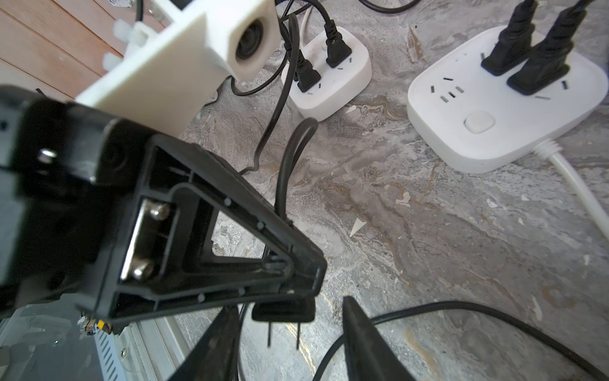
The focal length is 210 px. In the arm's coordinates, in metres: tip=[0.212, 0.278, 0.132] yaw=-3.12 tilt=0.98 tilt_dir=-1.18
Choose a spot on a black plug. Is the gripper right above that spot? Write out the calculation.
Black plug: pixel (512, 48)
Going straight down, the gripper lands at: (293, 309)
Gap right in the picture ~ 0.143 m
Gap up in the picture ~ 0.160 m
Picture right, in the arm's axes = (cos(yaw), sin(yaw)) = (cos(-3.12), sin(-3.12)) = (-1.000, -0.022)
Picture up, in the arm's axes = (-sin(yaw), cos(yaw)) = (0.022, -1.000)
Move = gap right * picture right + gap up * picture up = 0.143 * (-1.000, -0.022) + 0.160 * (0.022, -1.000) = (-0.139, -0.163) m
Goal = tip + move = (0.212, 0.278) + (-0.139, -0.163) = (0.073, 0.115) m
Length of the move = sqrt((-0.139)**2 + (-0.163)**2) = 0.214 m
Lined up (within 0.02 m)? 0.214 >= 0.02, so no
